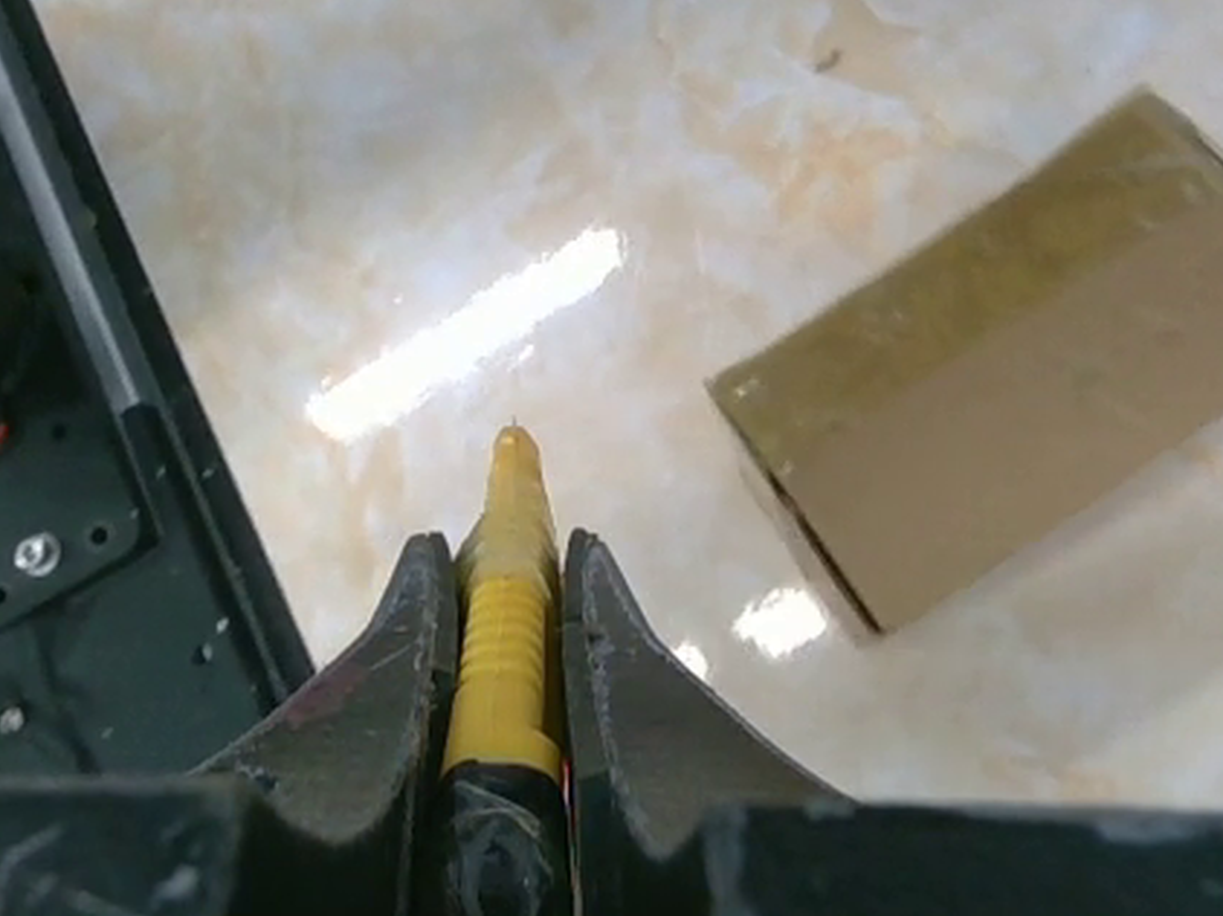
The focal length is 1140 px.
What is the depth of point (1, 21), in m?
0.441
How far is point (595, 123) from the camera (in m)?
0.372
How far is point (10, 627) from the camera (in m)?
0.371
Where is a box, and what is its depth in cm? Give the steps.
Pixel: (981, 389)
Endpoints: (946, 233), (1115, 483)
Apparent size = √((1115 - 946)² + (483 - 233)²) = 302 px
Physical size ≈ 6.0 cm
Depth = focal length · physical size / apparent size = 1140 · 6.0 / 302 = 22.6 cm
